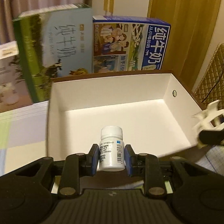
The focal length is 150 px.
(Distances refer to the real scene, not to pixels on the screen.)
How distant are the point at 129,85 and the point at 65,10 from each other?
0.263 m

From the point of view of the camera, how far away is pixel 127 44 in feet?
1.519

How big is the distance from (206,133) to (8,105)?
506 millimetres

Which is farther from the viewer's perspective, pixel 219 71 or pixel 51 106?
pixel 219 71

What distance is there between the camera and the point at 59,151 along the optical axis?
0.317 metres

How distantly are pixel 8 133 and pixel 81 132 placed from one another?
0.218m

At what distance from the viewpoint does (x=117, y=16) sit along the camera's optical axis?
0.437m

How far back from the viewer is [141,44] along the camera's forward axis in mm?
473

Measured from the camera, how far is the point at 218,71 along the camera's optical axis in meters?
0.681

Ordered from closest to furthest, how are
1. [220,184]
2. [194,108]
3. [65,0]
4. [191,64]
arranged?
[220,184], [194,108], [191,64], [65,0]

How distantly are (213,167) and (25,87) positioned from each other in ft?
1.899

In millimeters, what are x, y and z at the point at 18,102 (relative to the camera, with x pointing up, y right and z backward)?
(30, -292, -411)

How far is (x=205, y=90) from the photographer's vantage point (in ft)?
2.607

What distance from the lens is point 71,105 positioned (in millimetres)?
425

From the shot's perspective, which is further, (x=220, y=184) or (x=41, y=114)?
(x=41, y=114)

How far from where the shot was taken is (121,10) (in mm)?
671

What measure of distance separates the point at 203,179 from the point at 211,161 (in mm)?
376

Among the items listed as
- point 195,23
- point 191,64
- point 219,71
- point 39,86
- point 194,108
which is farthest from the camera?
point 191,64

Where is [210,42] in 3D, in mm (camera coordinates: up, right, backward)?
(429, 615, -728)

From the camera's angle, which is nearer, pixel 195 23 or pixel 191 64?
pixel 195 23

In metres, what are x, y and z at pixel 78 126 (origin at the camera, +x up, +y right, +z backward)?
(-0.038, -0.091, -0.401)

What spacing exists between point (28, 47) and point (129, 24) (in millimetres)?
302

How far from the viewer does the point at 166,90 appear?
46.7 centimetres
